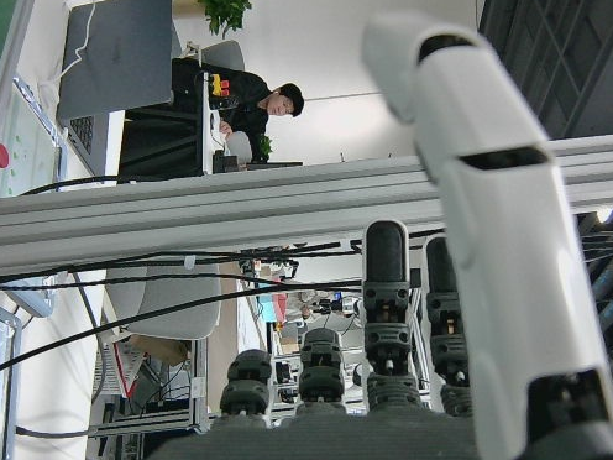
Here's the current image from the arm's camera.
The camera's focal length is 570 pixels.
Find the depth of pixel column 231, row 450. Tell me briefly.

123 millimetres, roughly.

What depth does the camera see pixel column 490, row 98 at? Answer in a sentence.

It's roughly 105 millimetres from the lens.

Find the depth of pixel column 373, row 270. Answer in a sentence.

The depth is 249 millimetres.

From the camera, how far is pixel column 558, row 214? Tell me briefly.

91 millimetres from the camera.

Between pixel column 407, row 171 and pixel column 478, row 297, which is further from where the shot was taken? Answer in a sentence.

Pixel column 407, row 171 is the more distant one.

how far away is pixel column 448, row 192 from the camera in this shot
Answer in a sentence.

I'd say 101 millimetres.

